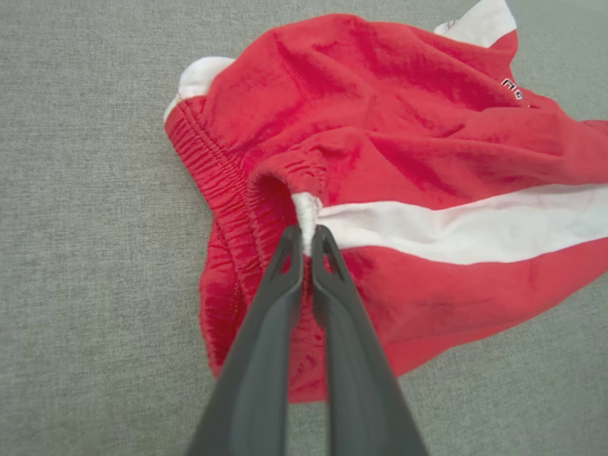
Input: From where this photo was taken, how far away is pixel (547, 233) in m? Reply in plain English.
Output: Pixel (547, 233) appears at a camera distance of 0.160 metres.
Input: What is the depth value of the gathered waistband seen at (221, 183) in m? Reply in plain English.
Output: Looking through the camera, the gathered waistband seen at (221, 183) is about 0.135 metres away.
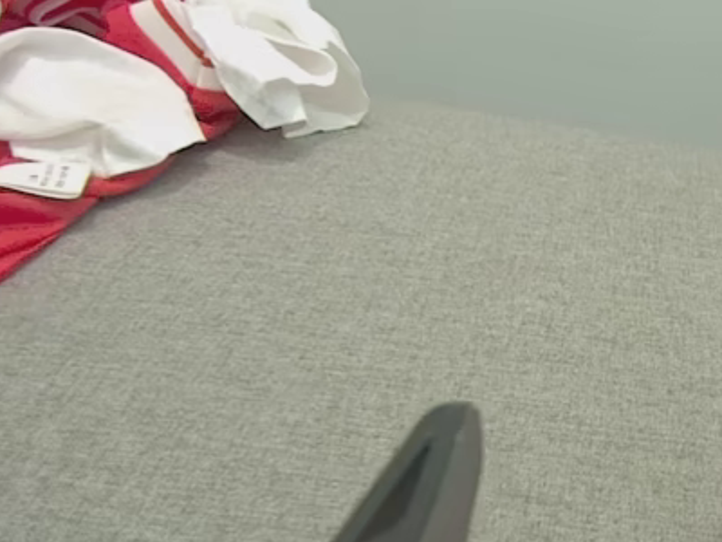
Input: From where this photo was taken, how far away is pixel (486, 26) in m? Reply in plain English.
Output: Pixel (486, 26) appears at a camera distance of 0.726 metres.
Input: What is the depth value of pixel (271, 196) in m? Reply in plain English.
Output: Looking through the camera, pixel (271, 196) is about 0.354 metres away.
